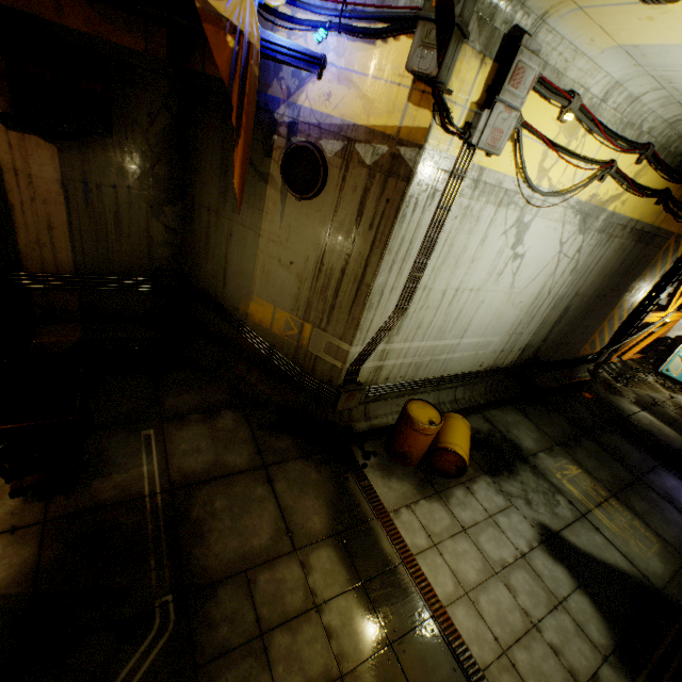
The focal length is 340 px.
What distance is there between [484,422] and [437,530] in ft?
12.4

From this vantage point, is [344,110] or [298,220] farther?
[298,220]

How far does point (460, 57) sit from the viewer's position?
4066mm

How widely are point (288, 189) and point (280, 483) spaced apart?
493 centimetres

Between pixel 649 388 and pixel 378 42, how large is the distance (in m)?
16.3

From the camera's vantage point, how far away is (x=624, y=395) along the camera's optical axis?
41.3 ft

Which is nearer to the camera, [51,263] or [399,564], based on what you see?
[399,564]

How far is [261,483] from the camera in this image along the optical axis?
579 cm

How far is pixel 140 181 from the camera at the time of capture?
6207 millimetres

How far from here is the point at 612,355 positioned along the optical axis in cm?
1379

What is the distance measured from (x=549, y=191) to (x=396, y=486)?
20.2 ft

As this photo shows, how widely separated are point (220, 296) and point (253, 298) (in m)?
0.89

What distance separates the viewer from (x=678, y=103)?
5801 mm

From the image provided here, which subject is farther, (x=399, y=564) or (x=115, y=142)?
(x=115, y=142)

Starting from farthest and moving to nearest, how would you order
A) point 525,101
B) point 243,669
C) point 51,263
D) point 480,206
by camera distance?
point 51,263
point 480,206
point 525,101
point 243,669

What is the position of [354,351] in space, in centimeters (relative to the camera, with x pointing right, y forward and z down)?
(25, 635, 19)

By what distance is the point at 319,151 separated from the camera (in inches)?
202

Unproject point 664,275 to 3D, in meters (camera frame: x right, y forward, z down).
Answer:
(10.66, 11.23, -2.16)

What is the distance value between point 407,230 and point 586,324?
28.7ft

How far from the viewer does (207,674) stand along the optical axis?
3.75 metres

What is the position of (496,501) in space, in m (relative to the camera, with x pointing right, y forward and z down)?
(3.12, 6.86, 3.22)

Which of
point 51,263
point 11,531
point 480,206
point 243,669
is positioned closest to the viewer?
point 243,669

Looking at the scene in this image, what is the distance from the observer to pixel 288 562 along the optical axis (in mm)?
4898
